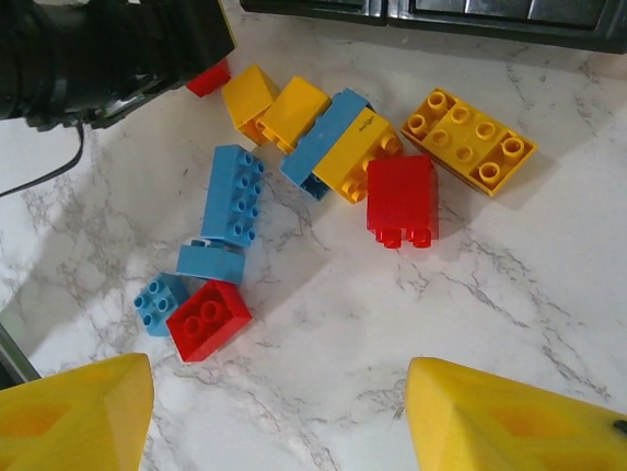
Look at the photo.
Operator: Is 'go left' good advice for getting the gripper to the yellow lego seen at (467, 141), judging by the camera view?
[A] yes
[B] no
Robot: [B]
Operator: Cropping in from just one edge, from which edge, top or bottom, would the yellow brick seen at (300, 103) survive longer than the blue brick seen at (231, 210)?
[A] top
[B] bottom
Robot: [B]
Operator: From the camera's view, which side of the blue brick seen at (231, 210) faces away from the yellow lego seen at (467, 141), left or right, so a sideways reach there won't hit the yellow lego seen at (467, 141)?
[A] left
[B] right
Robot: [A]
